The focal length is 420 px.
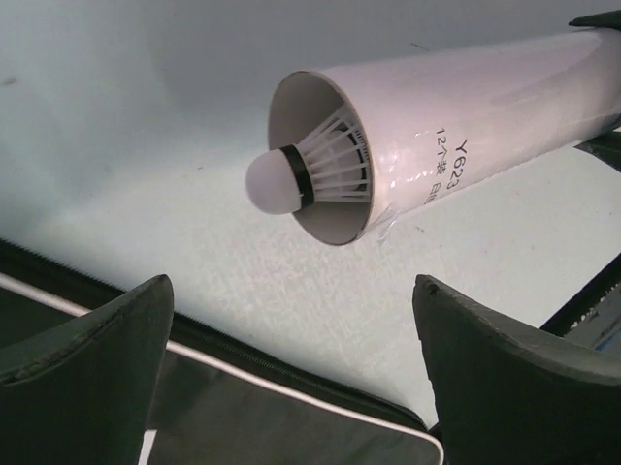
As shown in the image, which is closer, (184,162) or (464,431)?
(464,431)

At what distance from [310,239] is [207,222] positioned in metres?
0.06

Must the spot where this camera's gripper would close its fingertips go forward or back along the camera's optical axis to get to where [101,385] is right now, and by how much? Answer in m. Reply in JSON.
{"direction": "back", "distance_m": 0.056}

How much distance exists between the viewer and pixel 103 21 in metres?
0.16

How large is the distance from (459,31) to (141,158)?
0.673 ft

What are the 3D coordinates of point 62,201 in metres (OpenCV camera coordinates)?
(-0.104, -0.013, 0.170)

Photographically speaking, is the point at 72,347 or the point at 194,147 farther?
the point at 194,147

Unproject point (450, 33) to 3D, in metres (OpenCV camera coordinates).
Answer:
(0.085, -0.121, 0.256)

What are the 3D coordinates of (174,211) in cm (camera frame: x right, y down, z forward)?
(-6.4, -1.0, 19.5)

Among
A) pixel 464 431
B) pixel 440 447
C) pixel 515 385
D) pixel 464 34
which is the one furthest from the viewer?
pixel 440 447

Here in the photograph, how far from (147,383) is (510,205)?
0.29 meters

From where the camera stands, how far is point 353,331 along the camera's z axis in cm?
27.1

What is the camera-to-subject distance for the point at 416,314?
0.14 metres

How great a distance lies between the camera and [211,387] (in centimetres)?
19.4

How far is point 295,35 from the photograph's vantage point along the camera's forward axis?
206mm

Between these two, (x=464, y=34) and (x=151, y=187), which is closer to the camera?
(x=151, y=187)

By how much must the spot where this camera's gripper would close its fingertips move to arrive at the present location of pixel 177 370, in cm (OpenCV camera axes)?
(-5.3, 4.3, 3.4)

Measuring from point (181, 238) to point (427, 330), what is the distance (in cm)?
12.3

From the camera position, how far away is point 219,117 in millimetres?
196

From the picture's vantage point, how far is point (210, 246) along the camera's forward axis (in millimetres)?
208

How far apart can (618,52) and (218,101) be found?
0.715 ft

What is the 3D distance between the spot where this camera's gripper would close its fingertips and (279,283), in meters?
0.09

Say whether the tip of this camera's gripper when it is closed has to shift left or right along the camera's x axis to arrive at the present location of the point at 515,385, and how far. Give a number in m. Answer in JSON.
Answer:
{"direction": "right", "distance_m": 0.046}

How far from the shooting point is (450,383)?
11.4 centimetres

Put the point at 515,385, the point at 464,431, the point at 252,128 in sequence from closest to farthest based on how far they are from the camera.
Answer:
the point at 515,385, the point at 464,431, the point at 252,128

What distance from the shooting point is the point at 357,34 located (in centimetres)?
22.3

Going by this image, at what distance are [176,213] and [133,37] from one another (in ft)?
0.25
